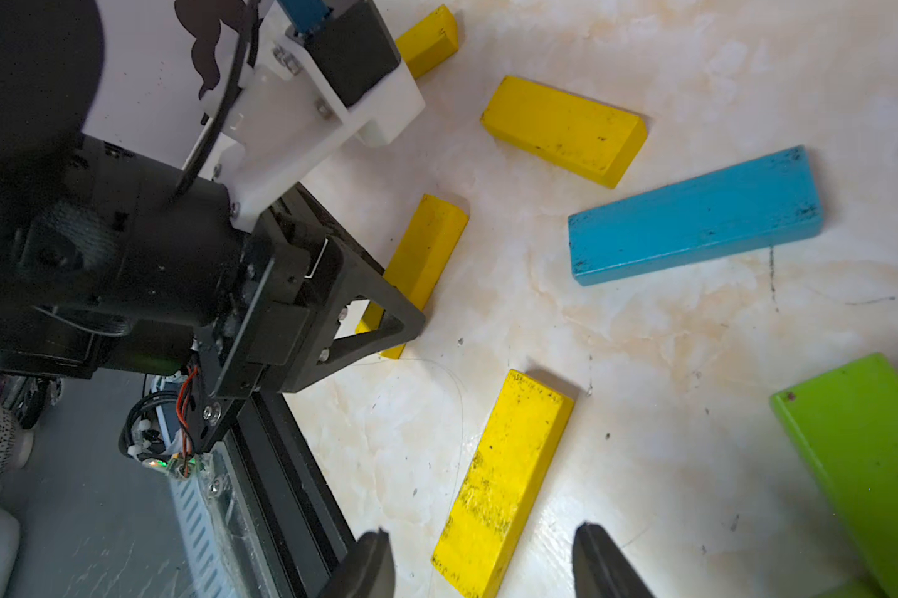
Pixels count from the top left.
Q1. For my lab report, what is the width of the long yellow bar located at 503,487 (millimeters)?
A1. About 32 millimeters

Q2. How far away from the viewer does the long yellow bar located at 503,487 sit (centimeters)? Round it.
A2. About 18 centimeters

